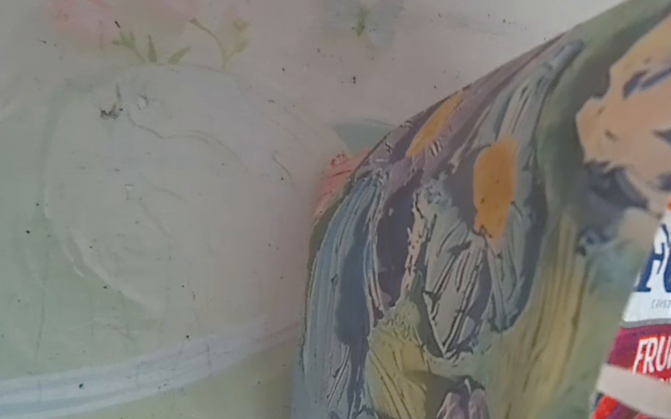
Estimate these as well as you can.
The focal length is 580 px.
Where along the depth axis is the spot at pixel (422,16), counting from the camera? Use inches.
13.4 inches
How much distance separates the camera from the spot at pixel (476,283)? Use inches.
3.9 inches
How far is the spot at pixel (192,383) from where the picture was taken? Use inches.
11.8 inches
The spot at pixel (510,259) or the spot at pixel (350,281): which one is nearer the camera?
The spot at pixel (510,259)
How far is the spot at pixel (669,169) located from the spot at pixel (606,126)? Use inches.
0.6 inches
